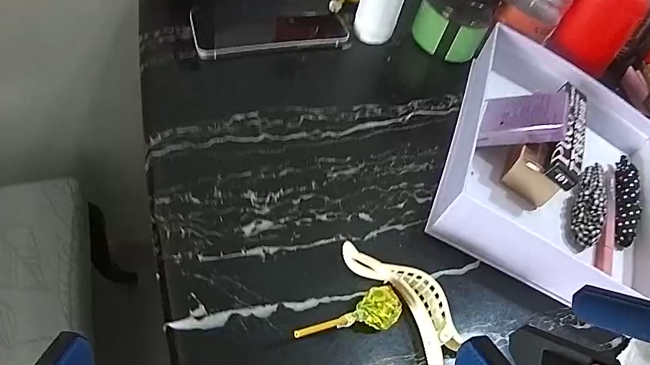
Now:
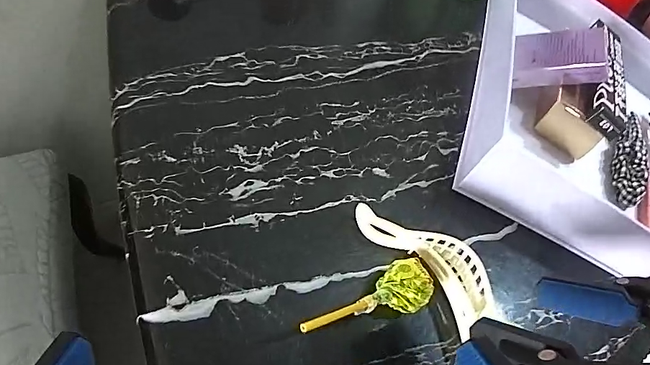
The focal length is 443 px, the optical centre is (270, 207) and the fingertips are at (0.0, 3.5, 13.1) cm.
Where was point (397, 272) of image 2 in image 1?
[372, 296]
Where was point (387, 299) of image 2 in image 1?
[363, 317]
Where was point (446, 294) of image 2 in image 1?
[413, 316]
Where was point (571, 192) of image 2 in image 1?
[525, 237]
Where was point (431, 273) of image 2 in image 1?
[400, 298]
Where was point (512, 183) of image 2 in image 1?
[475, 228]
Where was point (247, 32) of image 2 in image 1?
[261, 93]
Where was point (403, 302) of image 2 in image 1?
[376, 320]
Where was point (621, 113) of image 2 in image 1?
[576, 167]
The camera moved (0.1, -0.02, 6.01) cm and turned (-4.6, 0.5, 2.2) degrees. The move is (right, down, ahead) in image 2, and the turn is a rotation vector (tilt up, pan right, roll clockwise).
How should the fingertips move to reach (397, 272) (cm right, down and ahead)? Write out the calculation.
Same point in image 1: (372, 296)
Lens distortion: small
Without the rotation = (372, 296) rotated by (4.6, -0.5, -2.2) degrees = (369, 256)
Parallax in x = 369 - 397 = -28 px
Pixels from centre = 369 - 270 = 99 px
Depth = (focal length × move right - pixels from centre × move ahead) / parallax = (443 × 0.1 - 99 × 6.01) / (-28) = (44.3 - 594.99) / (-28) = -550.69 / (-28) = 19.7 cm
Right of the camera ≈ 5.9 cm
Down from the camera ≈ 3.0 cm
From the fingertips = (right, down, depth) - fingertips = (5.9, 3.0, 19.7) - (0.0, 3.5, 13.1) = (5.9, -0.5, 6.6) cm
Between the fingers? no
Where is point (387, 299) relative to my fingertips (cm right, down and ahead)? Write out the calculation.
Same point in image 1: (363, 317)
Lens distortion: small
Without the rotation = (363, 317) rotated by (4.6, -0.5, -2.2) degrees = (361, 276)
Parallax in x = 361 - 387 = -26 px
Pixels from centre = 361 - 270 = 91 px
Depth = (focal length × move right - pixels from centre × move ahead) / parallax = (443 × 0.1 - 91 × 6.01) / (-26) = (44.3 - 546.91) / (-26) = -502.61 / (-26) = 19.3 cm
Right of the camera ≈ 5.3 cm
Down from the camera ≈ 4.2 cm
From the fingertips = (right, down, depth) - fingertips = (5.3, 4.2, 19.3) - (0.0, 3.5, 13.1) = (5.3, 0.7, 6.2) cm
Between the fingers? no
